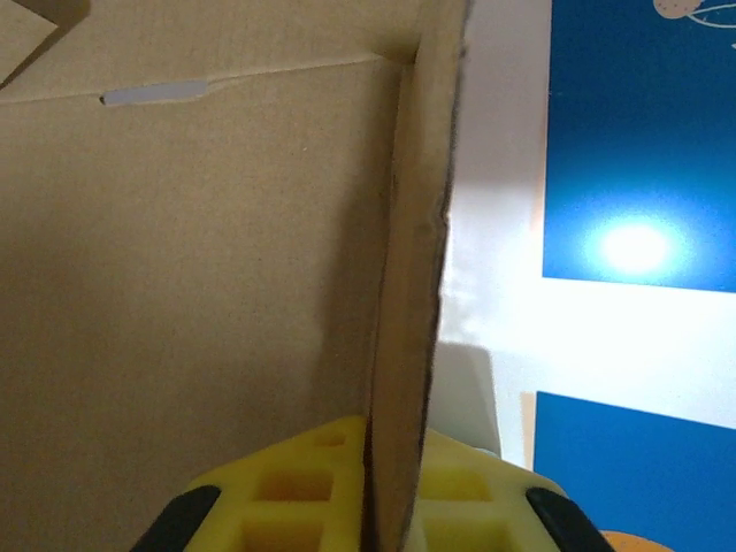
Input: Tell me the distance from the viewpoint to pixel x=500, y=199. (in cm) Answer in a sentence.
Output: The range from the camera to pixel x=500, y=199 is 43.6 centimetres.
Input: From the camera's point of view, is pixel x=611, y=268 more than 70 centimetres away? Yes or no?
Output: no
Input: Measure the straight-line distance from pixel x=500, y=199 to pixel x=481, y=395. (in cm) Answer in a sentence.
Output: The real-world distance between pixel x=500, y=199 and pixel x=481, y=395 is approximately 22.0 centimetres.
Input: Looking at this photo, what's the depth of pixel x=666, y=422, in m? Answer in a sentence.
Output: The distance from the camera to pixel x=666, y=422 is 0.424 metres.
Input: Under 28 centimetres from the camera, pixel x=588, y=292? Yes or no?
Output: no
